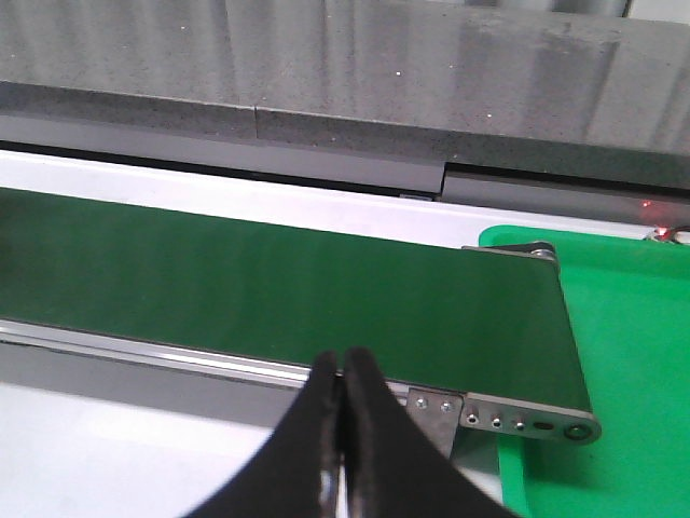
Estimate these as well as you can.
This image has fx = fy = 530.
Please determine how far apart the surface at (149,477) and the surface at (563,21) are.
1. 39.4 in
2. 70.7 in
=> 1
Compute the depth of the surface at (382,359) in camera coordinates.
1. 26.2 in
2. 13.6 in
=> 2
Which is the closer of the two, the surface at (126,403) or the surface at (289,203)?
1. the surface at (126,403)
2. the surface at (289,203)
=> 1
